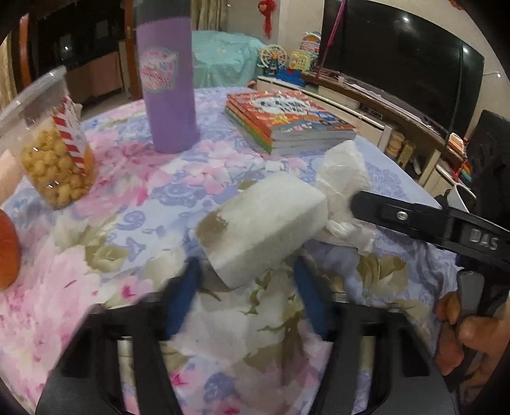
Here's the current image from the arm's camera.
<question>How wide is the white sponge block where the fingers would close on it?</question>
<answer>~5 centimeters</answer>
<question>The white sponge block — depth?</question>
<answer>~11 centimeters</answer>
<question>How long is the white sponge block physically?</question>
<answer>~8 centimeters</answer>
